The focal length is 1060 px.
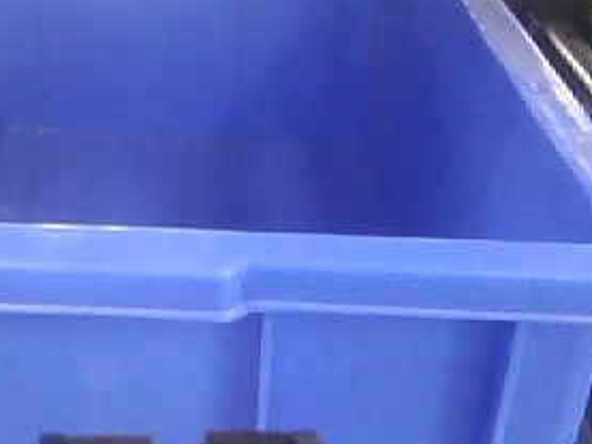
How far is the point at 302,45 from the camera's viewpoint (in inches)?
28.32

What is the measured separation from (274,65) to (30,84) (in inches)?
6.66

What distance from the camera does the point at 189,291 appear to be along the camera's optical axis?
0.283 metres

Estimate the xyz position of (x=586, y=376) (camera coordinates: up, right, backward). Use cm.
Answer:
(-4.4, 8.1, -31.1)

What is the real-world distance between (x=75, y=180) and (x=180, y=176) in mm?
67

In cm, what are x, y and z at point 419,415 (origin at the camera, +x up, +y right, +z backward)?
(-5.7, 3.6, -31.7)

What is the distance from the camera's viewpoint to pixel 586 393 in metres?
0.317

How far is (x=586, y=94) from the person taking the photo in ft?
2.909

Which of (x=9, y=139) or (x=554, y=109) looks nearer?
(x=554, y=109)

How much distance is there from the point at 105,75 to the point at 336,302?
1.549 ft

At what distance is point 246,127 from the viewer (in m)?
0.740

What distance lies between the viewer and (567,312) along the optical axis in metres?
0.282

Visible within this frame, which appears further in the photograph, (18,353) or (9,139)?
(9,139)

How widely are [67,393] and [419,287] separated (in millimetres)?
105

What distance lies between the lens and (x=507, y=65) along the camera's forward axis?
0.410 metres

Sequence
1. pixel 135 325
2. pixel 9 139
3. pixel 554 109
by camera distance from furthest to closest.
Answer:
pixel 9 139 > pixel 554 109 > pixel 135 325

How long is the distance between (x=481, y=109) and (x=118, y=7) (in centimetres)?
34.4

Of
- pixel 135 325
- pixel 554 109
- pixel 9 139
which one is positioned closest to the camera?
pixel 135 325

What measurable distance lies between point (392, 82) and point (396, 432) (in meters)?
0.347

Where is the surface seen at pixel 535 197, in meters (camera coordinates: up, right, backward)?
(0.008, 0.079, -0.365)

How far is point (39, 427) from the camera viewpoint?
0.307 m

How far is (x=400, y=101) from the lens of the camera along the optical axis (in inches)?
24.05
